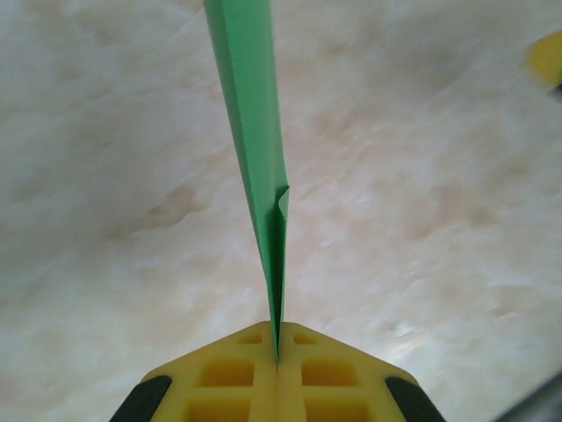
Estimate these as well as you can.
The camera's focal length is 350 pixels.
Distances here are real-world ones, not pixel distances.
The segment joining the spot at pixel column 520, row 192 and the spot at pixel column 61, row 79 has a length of 17.3 inches.
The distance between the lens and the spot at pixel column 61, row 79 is 11.3 inches.
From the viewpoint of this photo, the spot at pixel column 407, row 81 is 13.6 inches away.
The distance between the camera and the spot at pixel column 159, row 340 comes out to 10.3 inches.
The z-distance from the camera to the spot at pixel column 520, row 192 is 13.4 inches.
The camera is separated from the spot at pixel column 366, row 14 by 13.9 inches.
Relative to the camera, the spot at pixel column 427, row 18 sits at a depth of 14.4 inches.
